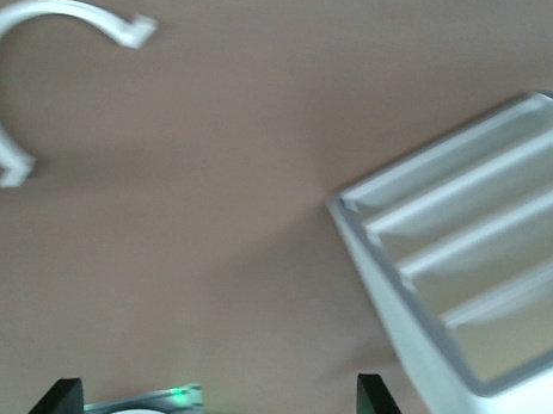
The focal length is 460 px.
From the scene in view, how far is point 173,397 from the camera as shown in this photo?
2.085ft

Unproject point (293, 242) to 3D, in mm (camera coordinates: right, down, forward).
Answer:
(19, 43, 557)

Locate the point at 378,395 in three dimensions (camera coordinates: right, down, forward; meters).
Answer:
(0.029, 0.054, 0.133)

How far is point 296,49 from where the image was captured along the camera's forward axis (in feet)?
1.450

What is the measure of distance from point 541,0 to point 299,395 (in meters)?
0.595

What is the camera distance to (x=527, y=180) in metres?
0.475

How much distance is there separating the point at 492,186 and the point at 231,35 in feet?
0.974

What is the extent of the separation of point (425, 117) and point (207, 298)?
1.082 feet

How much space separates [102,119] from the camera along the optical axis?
0.424m

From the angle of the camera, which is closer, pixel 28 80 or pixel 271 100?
pixel 28 80

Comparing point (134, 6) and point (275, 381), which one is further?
point (275, 381)

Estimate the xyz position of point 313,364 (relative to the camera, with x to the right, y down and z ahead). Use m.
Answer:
(0.053, 0.231, 0.679)

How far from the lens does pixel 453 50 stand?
1.598 feet

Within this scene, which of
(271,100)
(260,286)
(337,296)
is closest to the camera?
(271,100)

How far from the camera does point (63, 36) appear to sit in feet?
1.251

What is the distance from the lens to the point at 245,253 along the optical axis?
545 millimetres

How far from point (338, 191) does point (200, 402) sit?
0.369 meters

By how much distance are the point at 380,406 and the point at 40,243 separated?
0.438 metres

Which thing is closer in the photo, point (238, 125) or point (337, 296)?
point (238, 125)

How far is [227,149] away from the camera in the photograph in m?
0.474

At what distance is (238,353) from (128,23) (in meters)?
0.435

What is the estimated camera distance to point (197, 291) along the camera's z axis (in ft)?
1.820

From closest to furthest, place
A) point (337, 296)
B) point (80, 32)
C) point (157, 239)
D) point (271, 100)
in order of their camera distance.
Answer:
point (80, 32)
point (271, 100)
point (157, 239)
point (337, 296)
